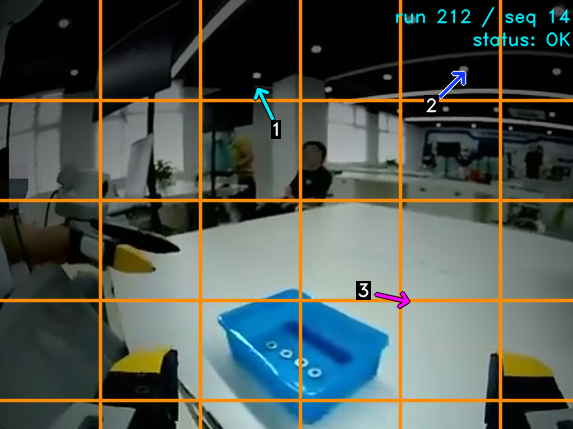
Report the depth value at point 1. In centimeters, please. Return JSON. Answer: {"result_cm": 469.9}
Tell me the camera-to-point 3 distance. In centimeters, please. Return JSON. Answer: {"result_cm": 40.5}
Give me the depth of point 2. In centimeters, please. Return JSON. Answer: {"result_cm": 341.8}
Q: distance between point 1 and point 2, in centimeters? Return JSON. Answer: {"result_cm": 367.9}
